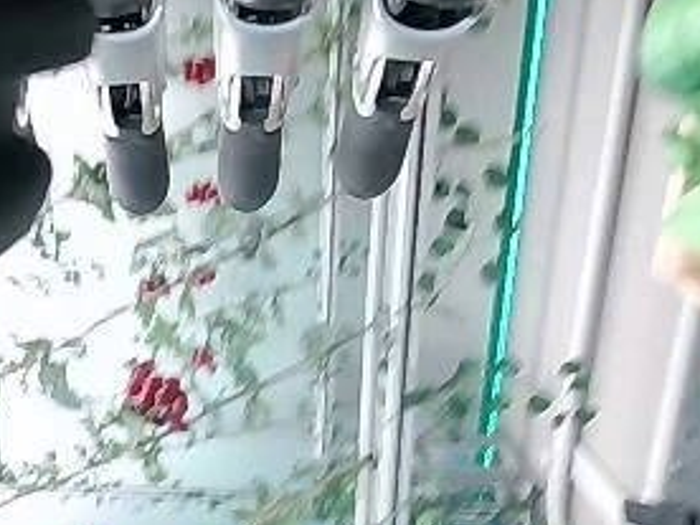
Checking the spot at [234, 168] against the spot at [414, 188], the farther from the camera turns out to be the spot at [414, 188].
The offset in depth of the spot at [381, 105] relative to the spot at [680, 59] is -25.2 cm.
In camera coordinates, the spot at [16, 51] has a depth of 6.4 cm.
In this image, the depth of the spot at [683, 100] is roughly 43.1 cm.
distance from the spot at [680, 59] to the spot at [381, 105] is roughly 29.0 cm
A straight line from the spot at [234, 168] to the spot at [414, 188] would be 74.0 cm long.
